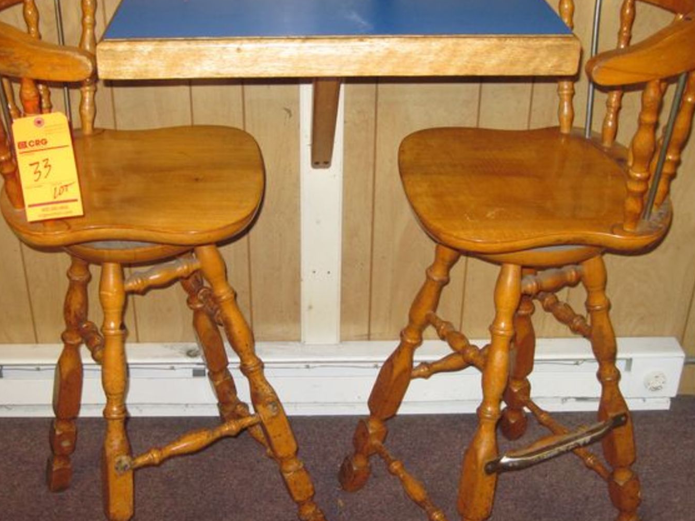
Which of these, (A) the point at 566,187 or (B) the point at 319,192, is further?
(B) the point at 319,192

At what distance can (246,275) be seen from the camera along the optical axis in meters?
1.94

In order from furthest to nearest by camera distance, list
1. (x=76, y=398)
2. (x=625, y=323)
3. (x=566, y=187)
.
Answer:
(x=625, y=323), (x=76, y=398), (x=566, y=187)

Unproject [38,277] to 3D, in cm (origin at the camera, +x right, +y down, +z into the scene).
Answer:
(-67, 4, 193)

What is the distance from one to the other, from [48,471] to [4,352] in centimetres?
32

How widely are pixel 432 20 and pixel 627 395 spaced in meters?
1.21

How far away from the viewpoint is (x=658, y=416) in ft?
6.78

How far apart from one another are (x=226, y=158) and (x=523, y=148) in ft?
1.69

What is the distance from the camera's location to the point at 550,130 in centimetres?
167

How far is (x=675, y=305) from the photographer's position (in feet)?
6.70

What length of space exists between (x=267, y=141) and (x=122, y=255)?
1.61ft

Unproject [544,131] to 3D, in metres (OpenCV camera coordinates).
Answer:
(0.36, -0.24, 1.67)

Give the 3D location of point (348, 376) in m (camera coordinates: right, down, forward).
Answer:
(0.00, 0.25, 1.97)

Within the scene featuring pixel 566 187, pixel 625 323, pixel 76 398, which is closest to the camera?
pixel 566 187

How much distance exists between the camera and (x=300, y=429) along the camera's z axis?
1990 mm

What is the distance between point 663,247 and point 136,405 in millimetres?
1195

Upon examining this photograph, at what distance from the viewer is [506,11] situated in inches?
46.4

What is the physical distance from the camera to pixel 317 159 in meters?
1.72

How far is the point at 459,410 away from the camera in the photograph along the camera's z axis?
2.05 meters

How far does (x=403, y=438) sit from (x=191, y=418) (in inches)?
18.7

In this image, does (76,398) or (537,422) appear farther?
(537,422)

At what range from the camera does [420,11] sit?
116cm

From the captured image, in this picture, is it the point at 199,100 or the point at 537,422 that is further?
the point at 537,422
